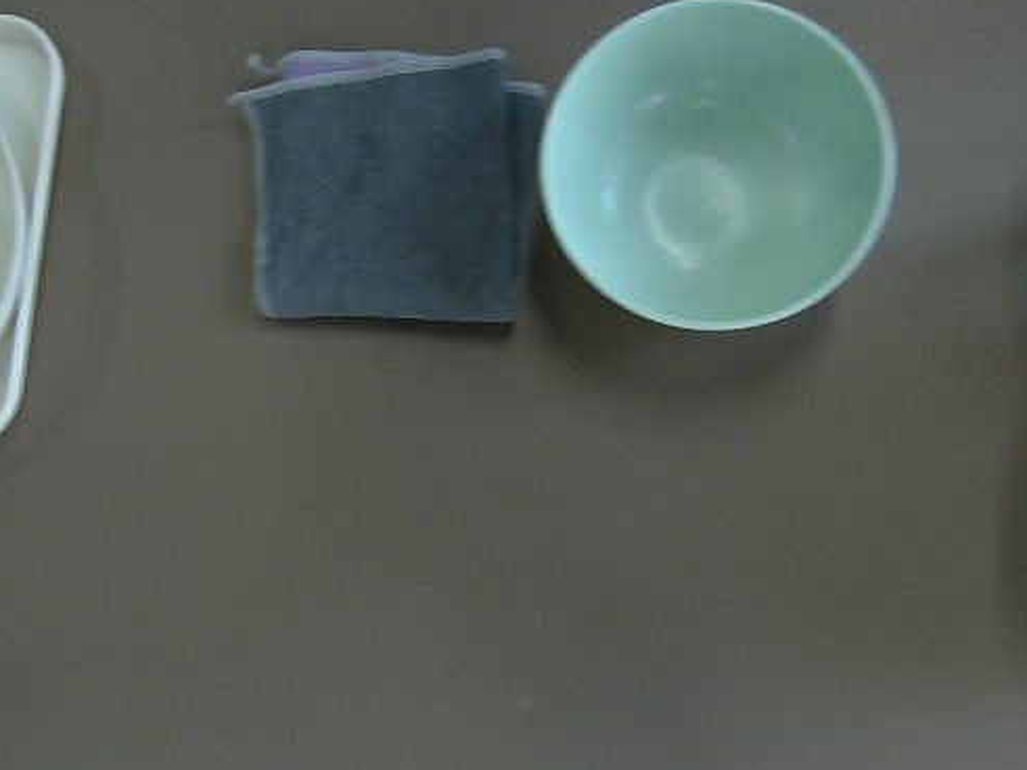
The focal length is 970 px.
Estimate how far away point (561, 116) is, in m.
0.401
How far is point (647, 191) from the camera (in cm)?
42.6
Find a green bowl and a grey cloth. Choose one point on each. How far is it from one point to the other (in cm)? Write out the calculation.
Green bowl: pixel (718, 162), depth ≈ 42.5 cm
Grey cloth: pixel (388, 187), depth ≈ 44.8 cm
Difference in the image plane ≈ 14.7 cm
Depth difference = 44.8 - 42.5 = 2.3 cm
Total distance = sqrt(difference in the image plane^2 + depth difference^2) = sqrt(14.7^2 + 2.3^2) = 14.9 cm
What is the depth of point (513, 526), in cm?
43.2
